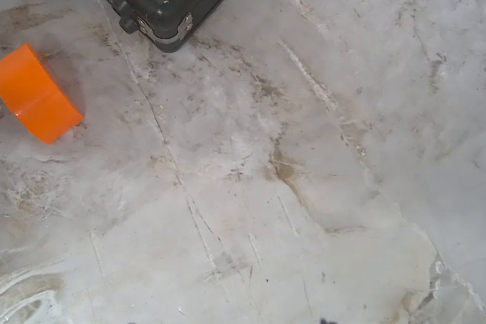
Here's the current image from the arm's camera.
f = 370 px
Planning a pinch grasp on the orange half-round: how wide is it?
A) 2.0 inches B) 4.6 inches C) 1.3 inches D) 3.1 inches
C
